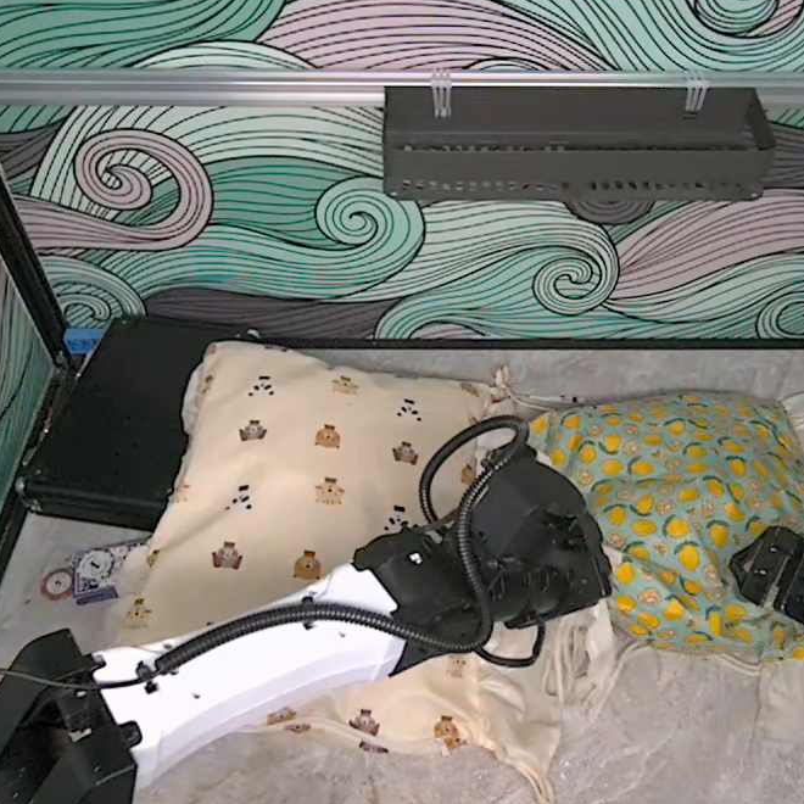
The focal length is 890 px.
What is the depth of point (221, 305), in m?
1.244
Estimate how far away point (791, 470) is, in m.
0.984
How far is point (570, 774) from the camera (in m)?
0.862
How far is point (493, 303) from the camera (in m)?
1.228
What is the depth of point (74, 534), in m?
1.040
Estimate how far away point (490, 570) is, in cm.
59.5
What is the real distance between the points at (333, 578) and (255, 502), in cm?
36.6
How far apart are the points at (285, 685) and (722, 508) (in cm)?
55.4
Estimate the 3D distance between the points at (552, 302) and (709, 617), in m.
0.557
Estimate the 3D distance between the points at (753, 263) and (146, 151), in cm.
79.0
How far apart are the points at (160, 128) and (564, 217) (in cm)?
50.4
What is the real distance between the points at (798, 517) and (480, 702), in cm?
38.5
